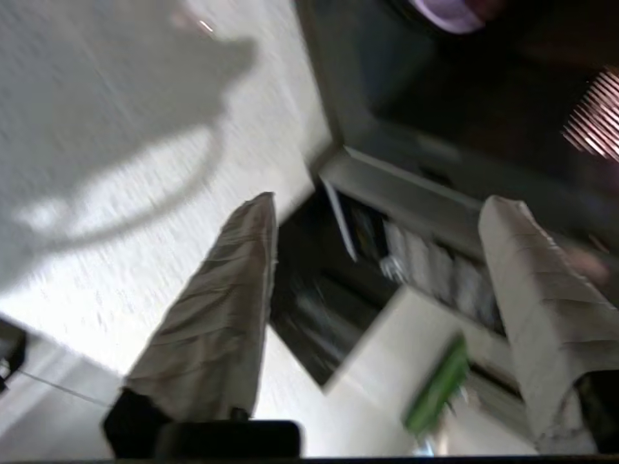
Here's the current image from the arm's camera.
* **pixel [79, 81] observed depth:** 20.5 cm
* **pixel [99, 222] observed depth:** 24.0 cm
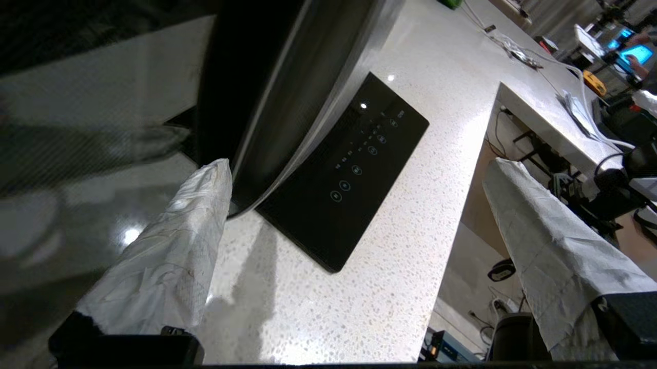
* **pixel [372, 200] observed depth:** 34.7 cm
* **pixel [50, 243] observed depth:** 19.8 cm
